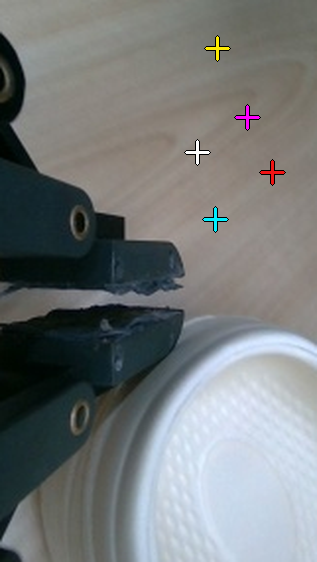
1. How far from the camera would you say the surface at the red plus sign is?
174 mm
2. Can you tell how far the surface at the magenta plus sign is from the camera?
171 mm
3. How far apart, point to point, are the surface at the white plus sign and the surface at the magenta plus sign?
33 mm
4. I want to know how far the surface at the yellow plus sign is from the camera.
168 mm
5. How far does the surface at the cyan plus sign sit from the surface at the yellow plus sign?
73 mm
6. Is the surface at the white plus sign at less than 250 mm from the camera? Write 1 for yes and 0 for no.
1
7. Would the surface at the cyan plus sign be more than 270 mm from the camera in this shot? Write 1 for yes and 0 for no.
0
